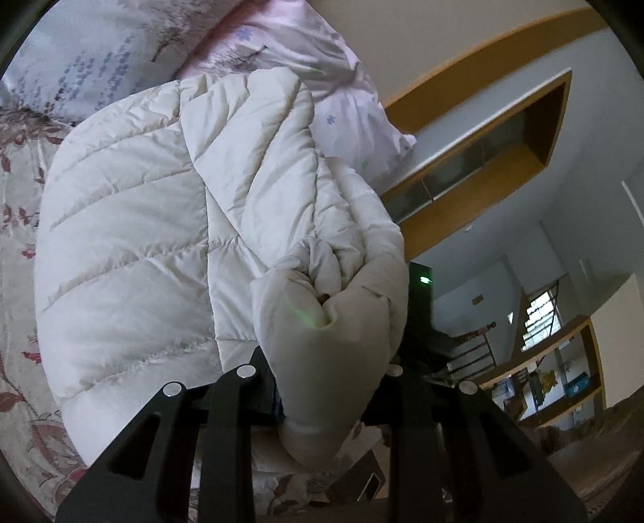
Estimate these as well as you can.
The wooden wall shelf @ (495, 153) and point (223, 60): which one is nearer to the camera? -> Point (223, 60)
How far does point (130, 228) sit from the wooden wall shelf @ (495, 153)? -> About 203.5 centimetres
Checking: how far is point (376, 63) from point (112, 285)? -> About 58.1 centimetres
How far is point (130, 228) from where the picture was taken? -> About 14.5 centimetres
is point (485, 111) more distant from the lens than point (350, 164)
(Y/N) -> Y
